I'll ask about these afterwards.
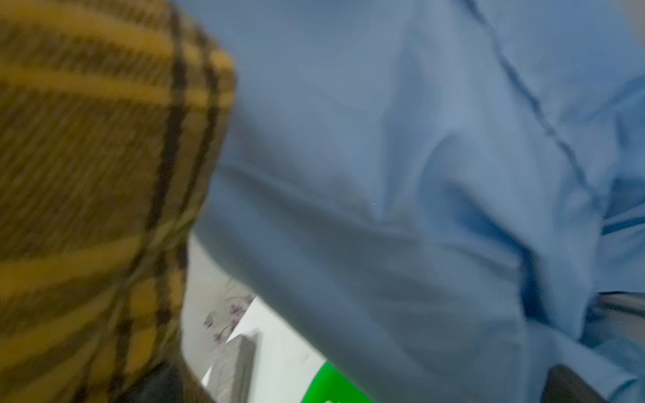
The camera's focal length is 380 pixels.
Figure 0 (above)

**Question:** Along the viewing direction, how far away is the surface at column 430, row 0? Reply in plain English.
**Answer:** Roughly 23.2 centimeters from the viewpoint.

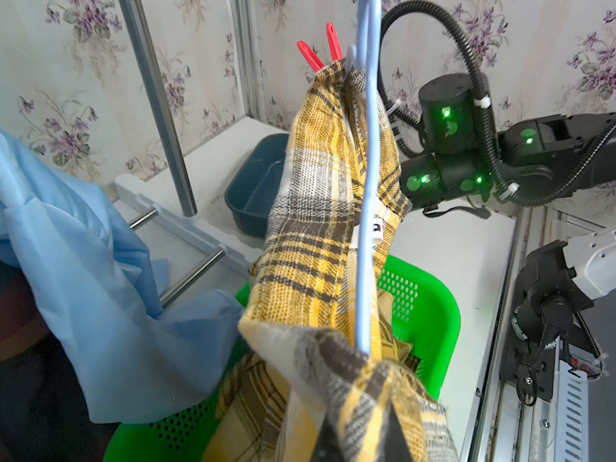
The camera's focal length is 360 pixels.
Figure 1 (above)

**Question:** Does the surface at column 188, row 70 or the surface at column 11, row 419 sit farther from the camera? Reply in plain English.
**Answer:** That would be the surface at column 188, row 70.

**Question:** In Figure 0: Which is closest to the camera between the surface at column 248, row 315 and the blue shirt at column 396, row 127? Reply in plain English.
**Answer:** The blue shirt at column 396, row 127, it seems.

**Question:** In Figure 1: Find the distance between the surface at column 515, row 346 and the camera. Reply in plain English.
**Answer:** The depth is 50.7 centimeters.

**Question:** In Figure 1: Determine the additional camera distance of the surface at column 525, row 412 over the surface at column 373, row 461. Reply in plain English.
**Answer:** Something like 38.8 centimeters.

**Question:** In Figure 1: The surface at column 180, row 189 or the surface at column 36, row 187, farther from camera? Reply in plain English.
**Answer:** That would be the surface at column 180, row 189.

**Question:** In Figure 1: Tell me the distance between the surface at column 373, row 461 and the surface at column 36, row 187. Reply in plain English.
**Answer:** That's roughly 25.0 centimeters.

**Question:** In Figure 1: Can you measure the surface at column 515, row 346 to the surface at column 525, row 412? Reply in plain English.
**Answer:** Roughly 8.4 centimeters in a straight line.

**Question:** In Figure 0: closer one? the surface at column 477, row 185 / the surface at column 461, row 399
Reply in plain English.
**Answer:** The surface at column 477, row 185, I think.

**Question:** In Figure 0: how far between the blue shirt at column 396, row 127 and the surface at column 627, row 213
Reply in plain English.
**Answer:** About 30.6 centimeters apart.

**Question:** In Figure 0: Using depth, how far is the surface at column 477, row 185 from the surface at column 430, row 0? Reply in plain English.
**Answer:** 11.6 centimeters or so.

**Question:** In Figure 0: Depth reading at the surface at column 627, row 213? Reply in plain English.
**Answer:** 35.2 centimeters from the camera.

